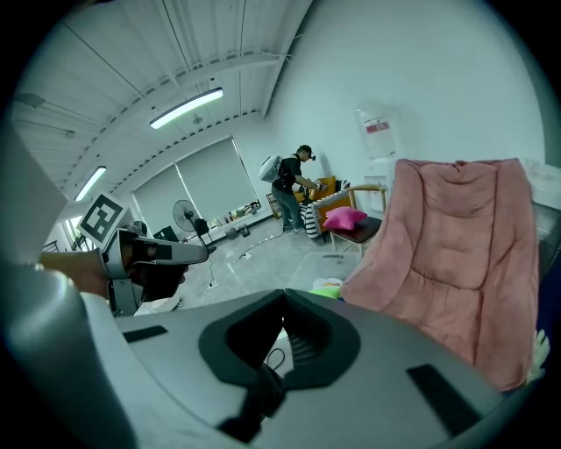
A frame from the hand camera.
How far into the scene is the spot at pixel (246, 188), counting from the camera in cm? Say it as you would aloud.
Three hundred fifty centimetres
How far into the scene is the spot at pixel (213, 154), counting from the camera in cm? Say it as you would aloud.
Three hundred three centimetres
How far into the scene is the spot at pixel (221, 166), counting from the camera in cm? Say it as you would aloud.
Three hundred seventeen centimetres
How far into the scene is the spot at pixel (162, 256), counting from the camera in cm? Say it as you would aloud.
Twelve centimetres
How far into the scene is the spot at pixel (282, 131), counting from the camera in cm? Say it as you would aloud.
Two hundred fifty-eight centimetres
